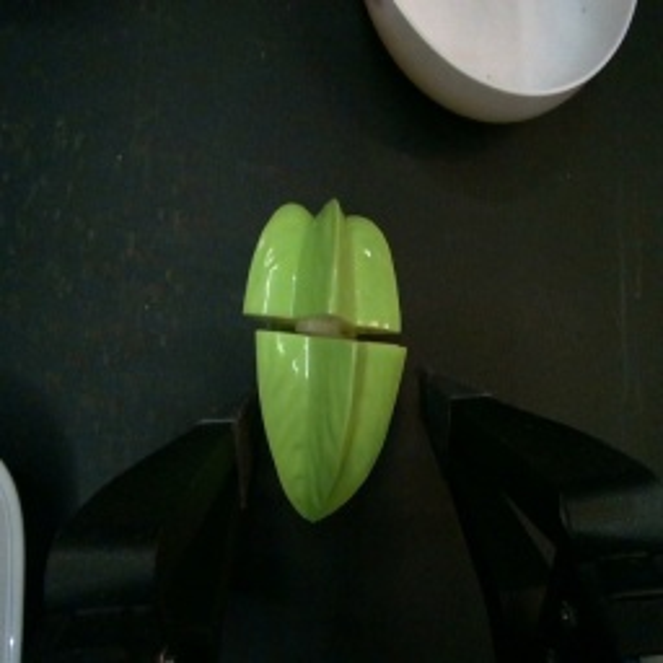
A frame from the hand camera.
how far between the spot at (86,208) and the spot at (534,405)
Use mm.
Answer:
Around 181 millimeters.
At what distance from the camera does the spot at (534,405) appear in mm?
Answer:
Around 168 millimeters.
If I drew a straight line from the spot at (418,560) to the spot at (483,628), how long would it be in mm?
Answer:
Around 34 millimeters.
Work out how far the spot at (156,208) is from the camera's viewpoint. Use mm.
Answer:
Around 146 millimeters.
